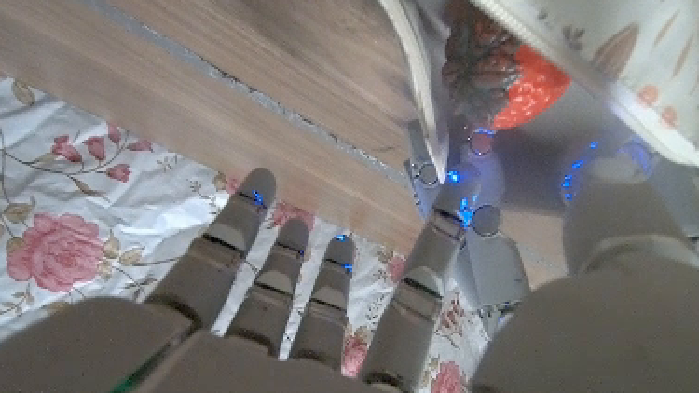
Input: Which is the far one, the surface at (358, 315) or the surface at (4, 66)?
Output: Farther: the surface at (358, 315)
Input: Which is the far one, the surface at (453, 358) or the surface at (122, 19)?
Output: Farther: the surface at (453, 358)
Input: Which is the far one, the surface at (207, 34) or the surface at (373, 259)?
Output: Farther: the surface at (373, 259)
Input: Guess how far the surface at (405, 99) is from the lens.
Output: The surface at (405, 99) sits about 0.235 m away.
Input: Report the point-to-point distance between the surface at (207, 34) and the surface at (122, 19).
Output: It's about 0.055 m.
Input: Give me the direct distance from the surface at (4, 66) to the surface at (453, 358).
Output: It comes to 0.686 m.
